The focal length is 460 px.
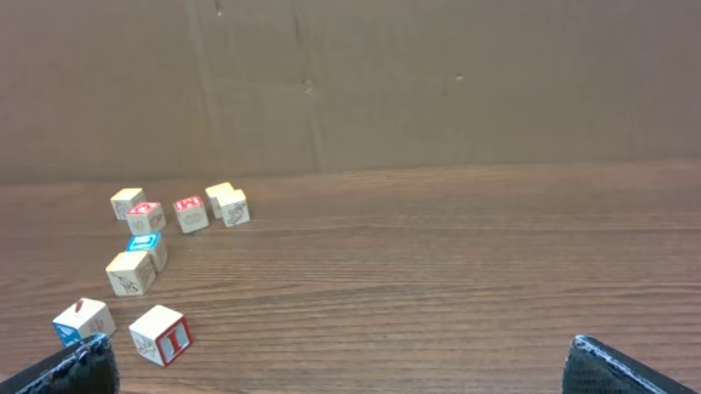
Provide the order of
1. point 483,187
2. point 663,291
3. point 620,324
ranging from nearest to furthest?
point 620,324, point 663,291, point 483,187

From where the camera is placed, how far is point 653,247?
1.375 ft

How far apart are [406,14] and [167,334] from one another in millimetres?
426

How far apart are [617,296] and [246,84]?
0.485m

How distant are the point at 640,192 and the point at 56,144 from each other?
815 millimetres

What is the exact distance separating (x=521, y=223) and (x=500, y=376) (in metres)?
0.206

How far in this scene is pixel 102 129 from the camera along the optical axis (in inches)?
27.10

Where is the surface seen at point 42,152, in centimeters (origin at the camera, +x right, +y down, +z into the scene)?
(-50.0, -7.3, 73.0)

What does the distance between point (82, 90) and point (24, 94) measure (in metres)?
0.105

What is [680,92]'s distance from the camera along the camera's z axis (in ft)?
1.757

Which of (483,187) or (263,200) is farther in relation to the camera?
(263,200)

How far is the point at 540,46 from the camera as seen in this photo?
0.536 m

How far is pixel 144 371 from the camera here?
1.144 ft

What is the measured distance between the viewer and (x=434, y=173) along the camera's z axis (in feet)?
2.007

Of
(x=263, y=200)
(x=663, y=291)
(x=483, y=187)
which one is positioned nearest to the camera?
(x=663, y=291)

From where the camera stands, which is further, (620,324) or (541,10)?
(541,10)

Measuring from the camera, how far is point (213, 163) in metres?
0.682

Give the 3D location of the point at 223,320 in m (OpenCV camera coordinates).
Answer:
(-0.108, 0.105, 0.392)

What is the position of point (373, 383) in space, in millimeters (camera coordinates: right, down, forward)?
(15, 127, 318)

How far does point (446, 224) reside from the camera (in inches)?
19.40

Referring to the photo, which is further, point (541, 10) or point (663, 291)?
point (541, 10)

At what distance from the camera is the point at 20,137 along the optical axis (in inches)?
28.52

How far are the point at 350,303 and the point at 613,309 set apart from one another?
20.4cm
